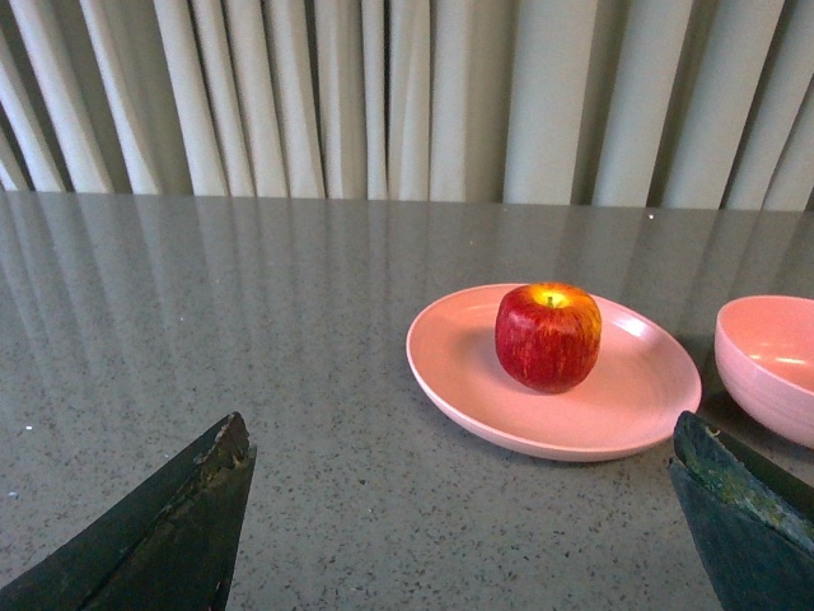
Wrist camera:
<question>Width of the apple please.</question>
<answer>about 0.066 m</answer>
<question>How far do you reckon the apple seen at column 547, row 336 is from the plate seen at column 471, row 369?</question>
<answer>about 0.075 m</answer>
<question>Which one is more distant from the lens: the plate or the apple?</question>
<answer>the plate</answer>
